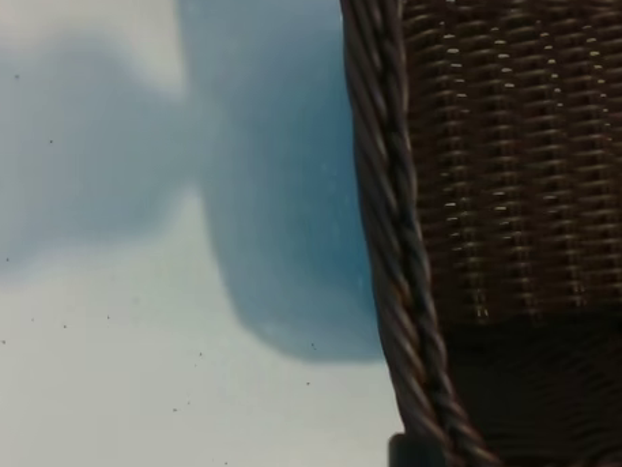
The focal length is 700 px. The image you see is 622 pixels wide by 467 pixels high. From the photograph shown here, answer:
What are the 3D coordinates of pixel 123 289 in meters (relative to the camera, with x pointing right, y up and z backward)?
(-0.037, -0.011, -0.139)

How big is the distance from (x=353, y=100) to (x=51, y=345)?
0.240 feet

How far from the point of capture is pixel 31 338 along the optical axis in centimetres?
13.3

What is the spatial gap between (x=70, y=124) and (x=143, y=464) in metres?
0.07

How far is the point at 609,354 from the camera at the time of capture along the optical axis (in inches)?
5.85

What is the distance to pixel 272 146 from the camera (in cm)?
15.1

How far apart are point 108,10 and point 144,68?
1.4cm

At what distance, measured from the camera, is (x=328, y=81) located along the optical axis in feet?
0.51

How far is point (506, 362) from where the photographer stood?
0.481 ft

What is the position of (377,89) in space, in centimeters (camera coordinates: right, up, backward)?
(1.1, 2.3, -11.4)

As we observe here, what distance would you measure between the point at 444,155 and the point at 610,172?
0.127 feet

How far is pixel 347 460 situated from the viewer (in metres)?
0.15

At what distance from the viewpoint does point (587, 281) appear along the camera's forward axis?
15.5cm

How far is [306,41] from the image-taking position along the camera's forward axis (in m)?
0.15

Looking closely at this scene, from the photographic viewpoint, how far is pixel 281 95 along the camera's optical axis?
152 millimetres

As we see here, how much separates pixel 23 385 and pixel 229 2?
0.289ft

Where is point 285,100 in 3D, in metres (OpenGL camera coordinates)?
(-0.006, 0.029, -0.153)

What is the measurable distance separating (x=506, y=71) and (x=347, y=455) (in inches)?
3.51
